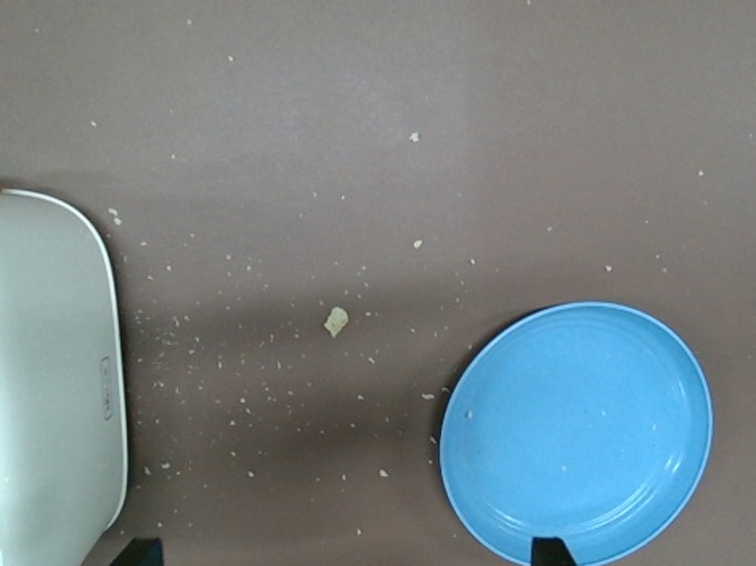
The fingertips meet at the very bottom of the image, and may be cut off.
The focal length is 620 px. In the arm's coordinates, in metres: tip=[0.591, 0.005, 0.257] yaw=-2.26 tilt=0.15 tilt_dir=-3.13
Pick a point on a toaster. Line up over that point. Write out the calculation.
Toaster: pixel (0, 422)
Spot straight below the gripper: (335, 330)
Offset right in the picture ≈ -0.141 m
Offset up in the picture ≈ 0.002 m
Picture right, in the arm's axes = (cos(yaw), sin(yaw)) = (cos(-2.26), sin(-2.26)) = (-0.636, -0.772)
Picture up, in the arm's axes = (-sin(yaw), cos(yaw)) = (0.772, -0.636)
Move = offset right × picture right + offset up × picture up = -0.141 × (-0.636, -0.772) + 0.002 × (0.772, -0.636) = (0.091, 0.108) m
Target = tip + move = (0.591, 0.005) + (0.091, 0.108) = (0.682, 0.113) m
Length of the move = √(0.091² + 0.108²) = 0.141 m
Lined up before moving (within 0.02 m)? 0.141 ≥ 0.02, so no
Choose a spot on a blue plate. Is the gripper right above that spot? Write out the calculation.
Blue plate: pixel (578, 428)
Spot straight below the gripper: (335, 330)
Offset right in the picture ≈ 0.173 m
Offset up in the picture ≈ -0.080 m
Picture right, in the arm's axes = (cos(yaw), sin(yaw)) = (cos(-2.26), sin(-2.26)) = (-0.636, -0.772)
Picture up, in the arm's axes = (-sin(yaw), cos(yaw)) = (0.772, -0.636)
Move = offset right × picture right + offset up × picture up = 0.173 × (-0.636, -0.772) + (-0.080) × (0.772, -0.636) = (-0.172, -0.083) m
Target = tip + move = (0.591, 0.005) + (-0.172, -0.083) = (0.419, -0.078) m
Length of the move = √((-0.172)² + (-0.083)²) = 0.191 m
Lined up (within 0.02 m)? 0.191 ≥ 0.02, so no
